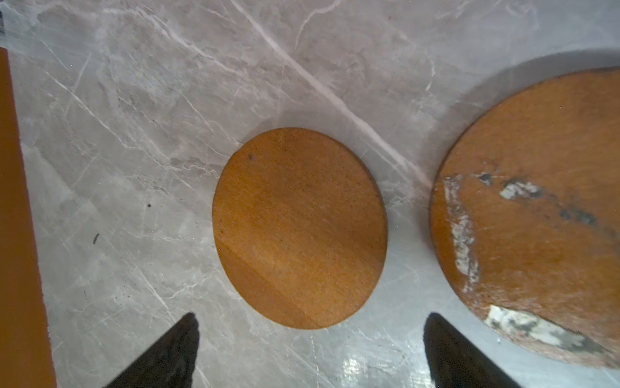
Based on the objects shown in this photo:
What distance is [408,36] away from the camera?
0.120 m

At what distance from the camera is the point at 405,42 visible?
12.0cm

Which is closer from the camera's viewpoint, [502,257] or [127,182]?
[502,257]

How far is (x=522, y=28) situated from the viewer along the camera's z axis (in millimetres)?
104

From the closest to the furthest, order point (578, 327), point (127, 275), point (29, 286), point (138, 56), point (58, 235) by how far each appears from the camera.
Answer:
point (578, 327) → point (138, 56) → point (127, 275) → point (58, 235) → point (29, 286)

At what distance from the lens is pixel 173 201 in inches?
7.32

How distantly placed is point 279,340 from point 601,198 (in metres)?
0.175

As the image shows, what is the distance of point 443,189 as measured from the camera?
0.110 m

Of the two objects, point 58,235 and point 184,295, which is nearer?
point 184,295

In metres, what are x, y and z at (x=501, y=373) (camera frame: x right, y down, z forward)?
(0.050, 0.044, 0.064)

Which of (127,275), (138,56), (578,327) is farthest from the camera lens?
(127,275)

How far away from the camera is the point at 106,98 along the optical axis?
204 mm

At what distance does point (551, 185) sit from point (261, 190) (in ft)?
0.442

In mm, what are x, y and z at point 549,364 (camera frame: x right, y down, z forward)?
(110, 73, 113)

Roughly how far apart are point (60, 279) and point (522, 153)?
39.0 centimetres

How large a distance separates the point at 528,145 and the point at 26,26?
0.414 meters

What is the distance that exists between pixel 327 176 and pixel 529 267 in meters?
0.095

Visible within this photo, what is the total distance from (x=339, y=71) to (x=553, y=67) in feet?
0.308

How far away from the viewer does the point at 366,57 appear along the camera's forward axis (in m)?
0.127

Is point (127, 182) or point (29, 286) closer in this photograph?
point (127, 182)

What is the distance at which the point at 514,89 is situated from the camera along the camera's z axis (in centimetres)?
10.7

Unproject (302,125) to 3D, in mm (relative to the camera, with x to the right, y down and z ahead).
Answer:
(-4, -38, 144)

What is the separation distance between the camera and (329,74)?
135 millimetres
